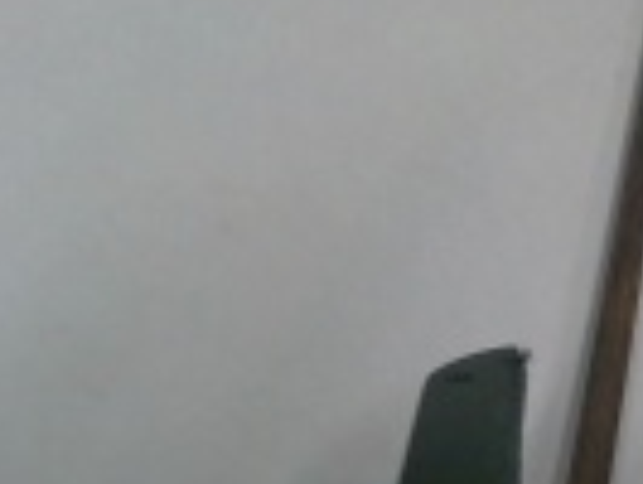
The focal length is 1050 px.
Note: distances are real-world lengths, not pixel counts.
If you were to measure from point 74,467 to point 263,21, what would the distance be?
0.085 metres

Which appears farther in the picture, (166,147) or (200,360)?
(166,147)

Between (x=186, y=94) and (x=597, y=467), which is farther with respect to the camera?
(x=186, y=94)

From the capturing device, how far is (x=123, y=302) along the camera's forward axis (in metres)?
0.156

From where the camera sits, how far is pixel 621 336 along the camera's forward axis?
0.490ft

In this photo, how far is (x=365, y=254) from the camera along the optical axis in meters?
0.160

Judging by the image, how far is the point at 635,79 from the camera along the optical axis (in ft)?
0.596

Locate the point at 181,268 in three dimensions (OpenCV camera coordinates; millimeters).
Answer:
(-19, 4, 159)

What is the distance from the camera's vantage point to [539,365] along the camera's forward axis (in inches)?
5.83

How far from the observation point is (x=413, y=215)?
6.48 inches

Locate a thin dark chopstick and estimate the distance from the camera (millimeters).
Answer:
[597,389], 145 millimeters

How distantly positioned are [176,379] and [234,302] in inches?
0.57

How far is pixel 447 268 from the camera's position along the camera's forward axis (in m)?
0.158

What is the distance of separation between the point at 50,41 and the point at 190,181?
3.8 centimetres

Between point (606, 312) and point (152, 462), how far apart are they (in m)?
0.068

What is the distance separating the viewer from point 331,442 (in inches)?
5.59

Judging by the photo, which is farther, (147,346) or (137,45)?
(137,45)

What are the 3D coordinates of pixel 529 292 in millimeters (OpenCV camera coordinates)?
(31, 8, 156)
